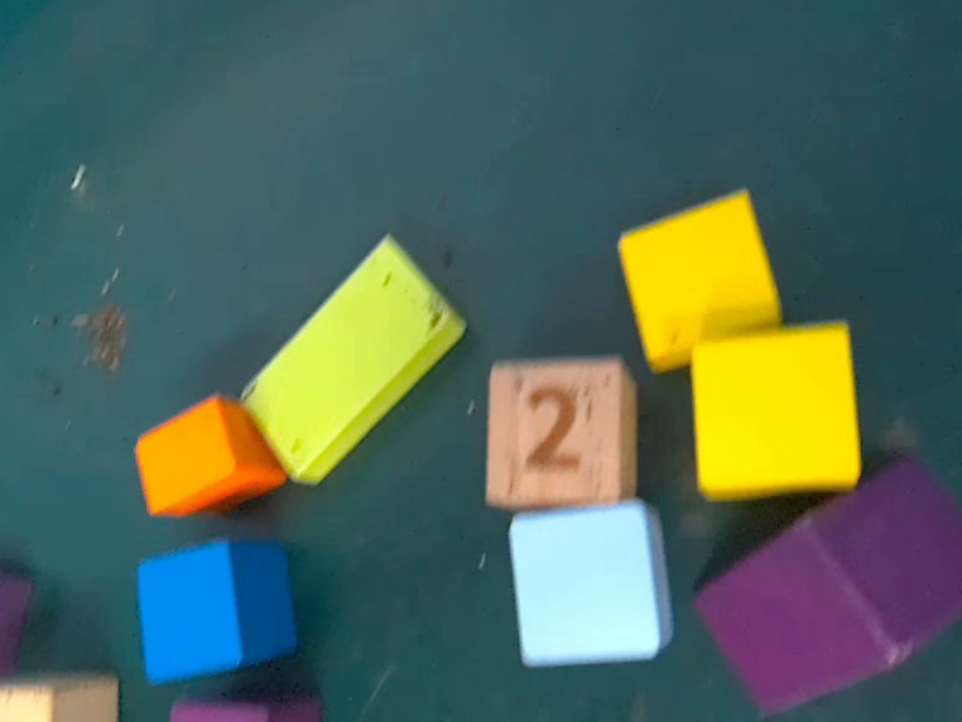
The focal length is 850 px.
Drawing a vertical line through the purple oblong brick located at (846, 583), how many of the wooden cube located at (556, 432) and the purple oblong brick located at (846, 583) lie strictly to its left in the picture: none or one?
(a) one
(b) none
a
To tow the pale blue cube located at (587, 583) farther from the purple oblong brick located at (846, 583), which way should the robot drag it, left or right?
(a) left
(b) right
a
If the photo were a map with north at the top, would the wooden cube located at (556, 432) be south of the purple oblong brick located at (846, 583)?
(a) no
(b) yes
a
